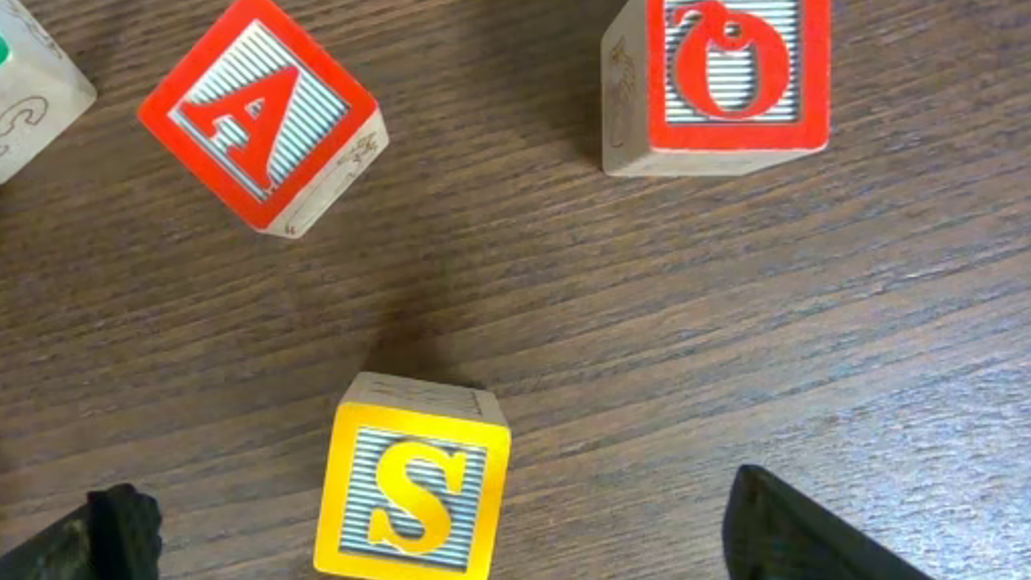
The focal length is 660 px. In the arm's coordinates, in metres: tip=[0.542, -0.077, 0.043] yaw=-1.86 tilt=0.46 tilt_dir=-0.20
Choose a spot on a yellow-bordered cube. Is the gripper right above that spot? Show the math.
Yellow-bordered cube: at (421, 445)
Where the gripper would land: (418, 485)
Error right in the image ≈ 0.000 m
Error up in the image ≈ 0.007 m
Image right, in the arm's axes = (cos(yaw), sin(yaw)) = (cos(-1.86), sin(-1.86)) = (-0.285, -0.958)
Image up, in the arm's axes = (-sin(yaw), cos(yaw)) = (0.958, -0.285)
Move = error right × image right + error up × image up = 0.000 × (-0.285, -0.958) + 0.007 × (0.958, -0.285) = (0.007, -0.002) m
New position = tip + move = (0.542, -0.077) + (0.007, -0.002) = (0.549, -0.079) m
Length of the move = √(0.007² + (-0.002)²) = 0.007 m
Lined up (within 0.02 m)? 0.007 < 0.02, so yes
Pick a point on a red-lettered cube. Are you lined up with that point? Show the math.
Red-lettered cube: at (259, 112)
Where the gripper would land: (418, 485)
Error right in the image ≈ -0.028 m
Error up in the image ≈ 0.064 m
Image right, in the arm's axes = (cos(yaw), sin(yaw)) = (cos(-1.86), sin(-1.86)) = (-0.285, -0.958)
Image up, in the arm's axes = (-sin(yaw), cos(yaw)) = (0.958, -0.285)
Move = error right × image right + error up × image up = -0.028 × (-0.285, -0.958) + 0.064 × (0.958, -0.285) = (0.069, 0.009) m
New position = tip + move = (0.542, -0.077) + (0.069, 0.009) = (0.611, -0.068) m
Length of the move = √(0.069² + 0.009²) = 0.070 m
Lined up (within 0.02 m)? 0.070 ≥ 0.02, so no
